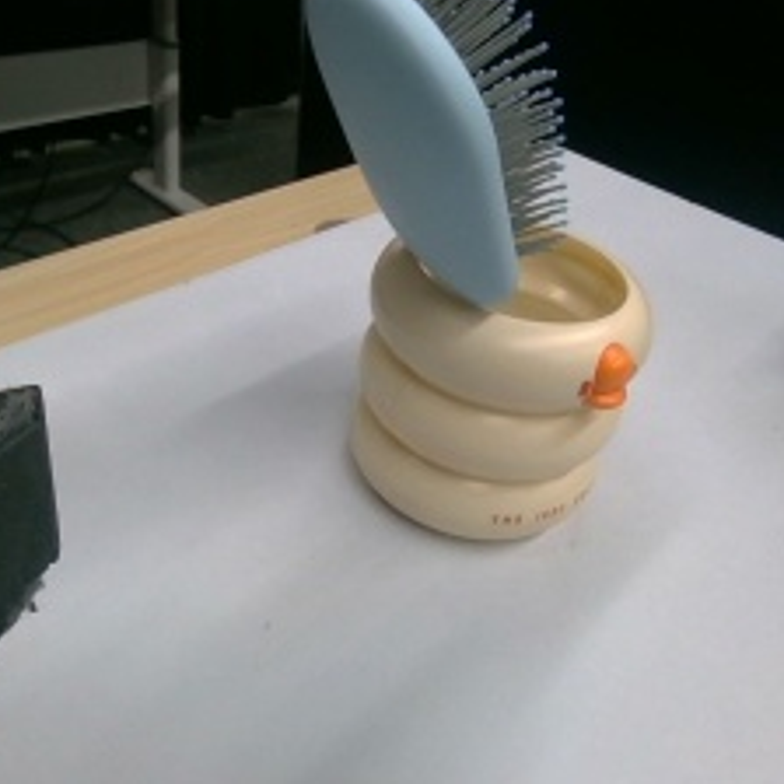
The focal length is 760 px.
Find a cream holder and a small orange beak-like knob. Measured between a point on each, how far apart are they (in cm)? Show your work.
Cream holder: at (495, 386), depth ≈ 24.7 cm
Small orange beak-like knob: at (600, 393), depth ≈ 24.7 cm
Gap across the image ≈ 3.4 cm
Depth gap = 24.7 − 24.7 = 0.0 cm
Distance = √(gap across the image² + depth gap²) = √(3.4² + 0.0²) = 3.4 cm
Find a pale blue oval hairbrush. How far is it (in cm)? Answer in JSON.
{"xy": [446, 110], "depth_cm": 17.0}
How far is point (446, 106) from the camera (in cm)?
17.0
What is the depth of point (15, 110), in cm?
157.5
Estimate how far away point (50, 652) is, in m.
0.238
